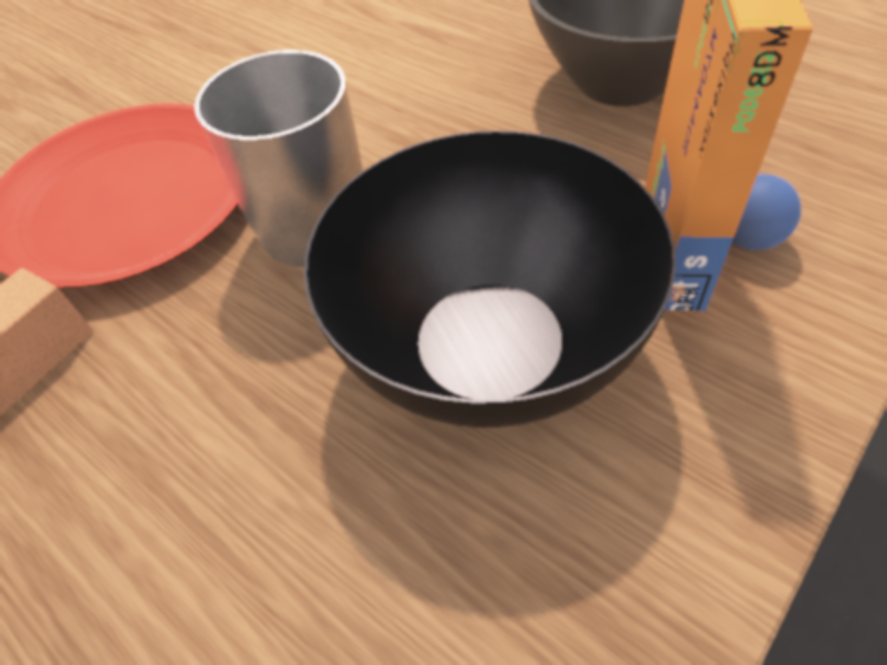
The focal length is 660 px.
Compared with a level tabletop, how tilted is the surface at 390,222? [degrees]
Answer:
63°
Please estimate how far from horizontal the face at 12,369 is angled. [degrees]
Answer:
90°
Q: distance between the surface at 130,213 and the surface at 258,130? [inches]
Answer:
4 inches
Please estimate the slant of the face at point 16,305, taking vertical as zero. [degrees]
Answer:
89°
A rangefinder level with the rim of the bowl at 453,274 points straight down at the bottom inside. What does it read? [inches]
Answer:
3 inches
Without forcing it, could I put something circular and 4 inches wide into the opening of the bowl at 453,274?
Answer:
yes
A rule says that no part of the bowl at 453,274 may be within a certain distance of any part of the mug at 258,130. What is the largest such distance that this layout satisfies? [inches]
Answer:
1 inch
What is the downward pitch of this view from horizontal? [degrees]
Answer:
53°
